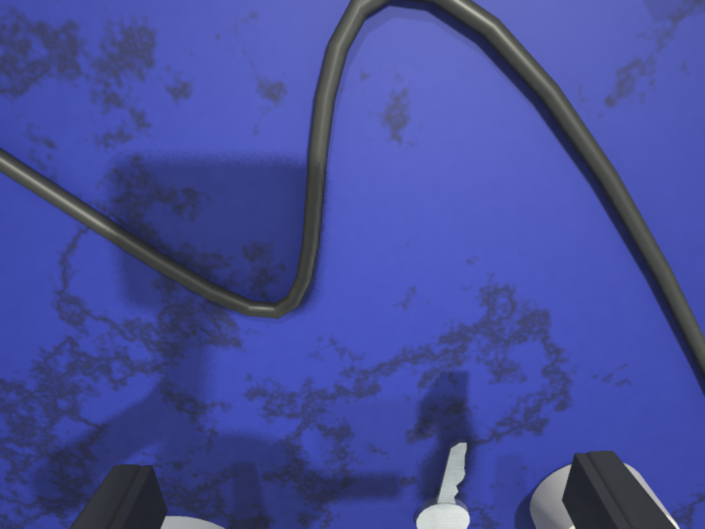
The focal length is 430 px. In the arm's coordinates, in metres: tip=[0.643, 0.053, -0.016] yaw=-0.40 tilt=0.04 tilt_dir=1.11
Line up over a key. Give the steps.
Key: at (446, 502)
Going straight down, the gripper lands at: (358, 339)
Error right in the image ≈ 0.031 m
Error up in the image ≈ -0.073 m
Image right, in the arm's axes = (cos(yaw), sin(yaw)) = (cos(-0.40), sin(-0.40)) = (0.921, -0.389)
Image up, in the arm's axes = (-sin(yaw), cos(yaw)) = (0.389, 0.921)
Move = error right × image right + error up × image up = 0.031 × (0.921, -0.389) + (-0.073) × (0.389, 0.921) = (0.000, -0.079) m
New position = tip + move = (0.643, 0.053) + (0.000, -0.079) = (0.643, -0.026) m
Length of the move = √(0.000² + (-0.079)²) = 0.079 m
Lined up already (within 0.02 m)? 0.079 ≥ 0.02, so no
